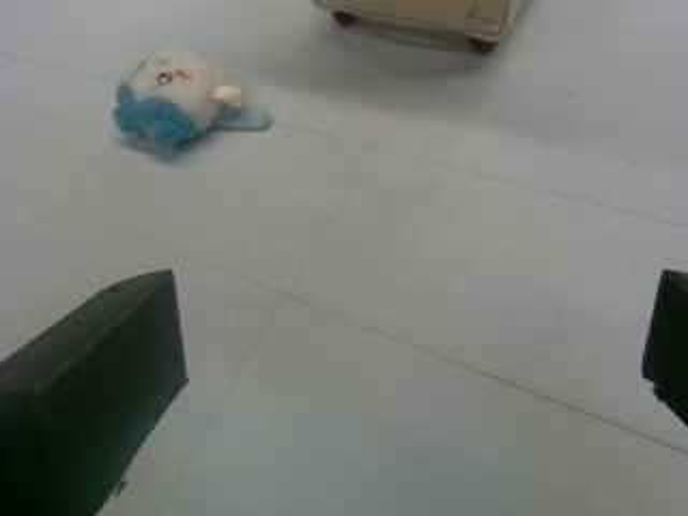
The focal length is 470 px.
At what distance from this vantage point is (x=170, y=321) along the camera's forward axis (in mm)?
86

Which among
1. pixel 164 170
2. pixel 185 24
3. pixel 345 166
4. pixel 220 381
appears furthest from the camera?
pixel 185 24

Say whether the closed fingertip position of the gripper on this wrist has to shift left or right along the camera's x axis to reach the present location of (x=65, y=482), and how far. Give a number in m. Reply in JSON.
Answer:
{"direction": "left", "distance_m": 0.050}

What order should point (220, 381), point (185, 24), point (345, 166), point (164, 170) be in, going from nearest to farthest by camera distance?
point (220, 381), point (345, 166), point (164, 170), point (185, 24)

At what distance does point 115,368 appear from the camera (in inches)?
2.77

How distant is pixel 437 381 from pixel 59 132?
0.889 feet

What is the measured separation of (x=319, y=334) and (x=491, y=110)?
0.149 metres

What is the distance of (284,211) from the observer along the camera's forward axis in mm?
231

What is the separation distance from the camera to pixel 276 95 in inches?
10.95

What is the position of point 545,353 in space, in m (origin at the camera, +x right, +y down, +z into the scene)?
(0.076, 0.036, 0.173)

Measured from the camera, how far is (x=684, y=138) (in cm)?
21.4

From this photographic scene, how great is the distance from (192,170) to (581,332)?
0.674 feet

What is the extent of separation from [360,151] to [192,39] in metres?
0.167

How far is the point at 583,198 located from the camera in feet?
0.674

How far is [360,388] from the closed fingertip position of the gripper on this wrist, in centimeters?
8.1

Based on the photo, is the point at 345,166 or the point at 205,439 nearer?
the point at 205,439

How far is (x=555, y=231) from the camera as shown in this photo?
0.200 meters

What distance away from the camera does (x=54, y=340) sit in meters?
0.067

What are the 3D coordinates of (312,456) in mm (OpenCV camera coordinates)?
(-11, 72, 169)

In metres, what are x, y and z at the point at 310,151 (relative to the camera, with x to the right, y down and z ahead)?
(-0.017, -0.056, 0.249)

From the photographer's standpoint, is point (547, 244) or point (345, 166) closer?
point (547, 244)

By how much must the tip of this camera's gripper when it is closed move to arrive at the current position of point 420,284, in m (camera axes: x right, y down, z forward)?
(0.018, 0.005, 0.086)

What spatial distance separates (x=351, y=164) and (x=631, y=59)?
166mm

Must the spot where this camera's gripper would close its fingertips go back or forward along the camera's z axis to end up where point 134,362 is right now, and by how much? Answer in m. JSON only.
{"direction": "back", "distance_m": 0.037}

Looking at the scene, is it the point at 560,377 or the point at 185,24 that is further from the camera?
the point at 185,24

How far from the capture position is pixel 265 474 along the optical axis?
0.556ft

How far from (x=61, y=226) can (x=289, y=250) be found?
0.127 m
